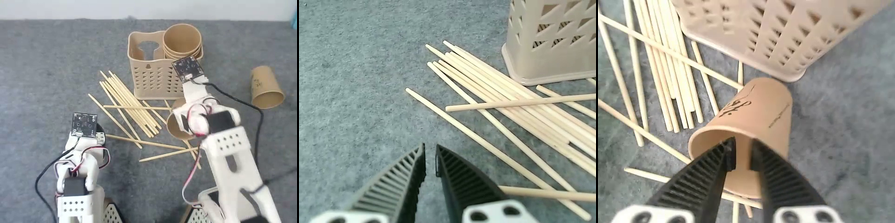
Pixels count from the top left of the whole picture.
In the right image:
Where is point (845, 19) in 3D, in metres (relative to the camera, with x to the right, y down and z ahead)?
(0.049, -0.048, 0.110)

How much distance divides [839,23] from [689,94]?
6.22 inches

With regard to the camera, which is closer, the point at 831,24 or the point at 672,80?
the point at 831,24

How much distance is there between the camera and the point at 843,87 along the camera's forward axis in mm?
237

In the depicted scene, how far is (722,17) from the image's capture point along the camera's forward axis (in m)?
0.162

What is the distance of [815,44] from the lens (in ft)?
0.474

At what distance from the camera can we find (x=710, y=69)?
225mm

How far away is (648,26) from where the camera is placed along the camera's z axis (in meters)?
0.226

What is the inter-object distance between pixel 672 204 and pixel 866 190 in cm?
22.3

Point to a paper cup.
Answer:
(758,111)

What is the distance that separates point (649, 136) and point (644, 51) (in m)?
0.091

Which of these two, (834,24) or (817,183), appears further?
(817,183)

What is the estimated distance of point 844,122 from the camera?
23.5cm

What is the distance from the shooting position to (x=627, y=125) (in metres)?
0.218

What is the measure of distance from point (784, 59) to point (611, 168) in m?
0.203

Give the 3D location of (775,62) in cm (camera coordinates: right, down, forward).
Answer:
(2.4, -4.8, 20.4)

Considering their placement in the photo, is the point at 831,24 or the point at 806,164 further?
the point at 806,164

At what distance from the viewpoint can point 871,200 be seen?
0.230 metres
